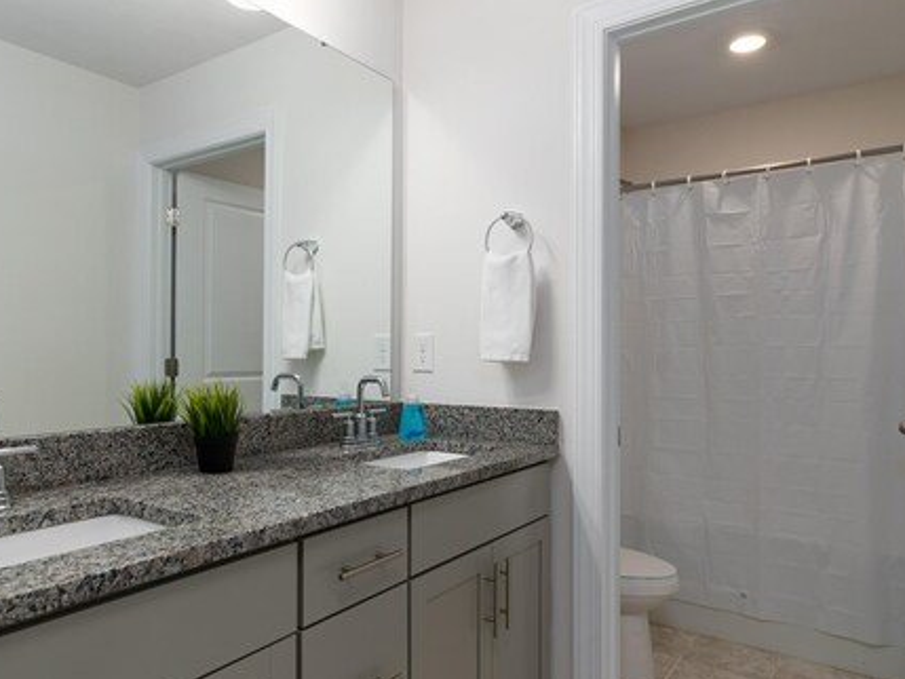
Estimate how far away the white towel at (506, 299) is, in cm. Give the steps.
Edge pixels: (509, 251), (505, 363)
Actual size ~ 32.0 cm
Size in the image = sqrt((509 - 505)**2 + (363 - 251)**2) = 112 px
Focal length ~ 660 px
Distance from the camera = focal length * actual size / size in the image = 660 * 32.0 / 112 = 188.6 cm
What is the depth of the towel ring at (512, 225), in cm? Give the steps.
Edge pixels: (484, 233), (534, 233)
Actual size ~ 14.5 cm
Size in the image = 534 - 484 = 50 px
Distance from the camera = focal length * actual size / size in the image = 660 * 14.5 / 50 = 191.4 cm
